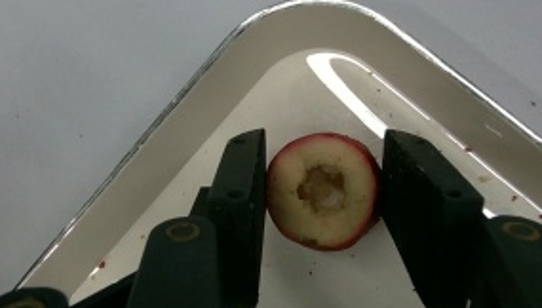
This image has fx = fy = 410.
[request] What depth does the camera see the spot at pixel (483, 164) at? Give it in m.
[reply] about 0.106 meters
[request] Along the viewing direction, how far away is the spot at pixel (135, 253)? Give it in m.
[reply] about 0.130 meters
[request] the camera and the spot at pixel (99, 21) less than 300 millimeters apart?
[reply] yes
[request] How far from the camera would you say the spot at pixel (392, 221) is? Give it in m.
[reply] about 0.089 meters
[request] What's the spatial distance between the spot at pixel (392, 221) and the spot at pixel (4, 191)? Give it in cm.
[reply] about 13.2 centimeters
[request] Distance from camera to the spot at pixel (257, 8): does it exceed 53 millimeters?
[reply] yes
